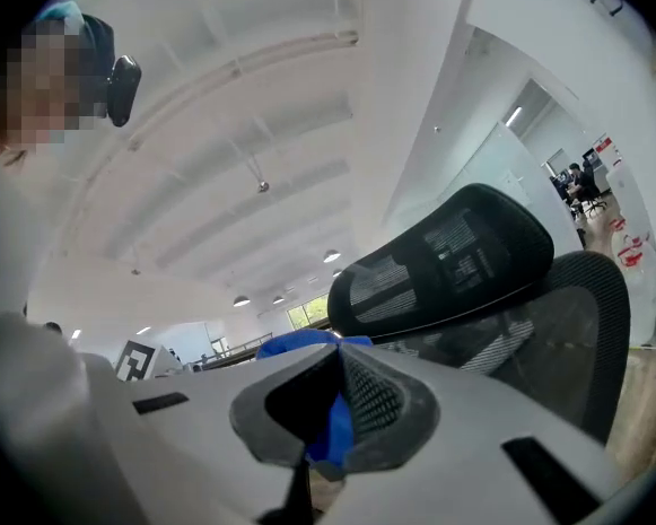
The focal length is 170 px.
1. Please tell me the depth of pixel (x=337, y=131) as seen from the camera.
I'd say 253.1 centimeters.
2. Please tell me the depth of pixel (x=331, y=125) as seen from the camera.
I'd say 236.8 centimeters.
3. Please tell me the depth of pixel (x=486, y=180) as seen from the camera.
I'd say 219.7 centimeters.
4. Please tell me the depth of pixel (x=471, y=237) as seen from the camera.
I'd say 17.2 centimeters.
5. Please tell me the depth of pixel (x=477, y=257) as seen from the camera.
I'd say 16.9 centimeters.
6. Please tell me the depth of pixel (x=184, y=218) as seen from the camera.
I'd say 284.0 centimeters.
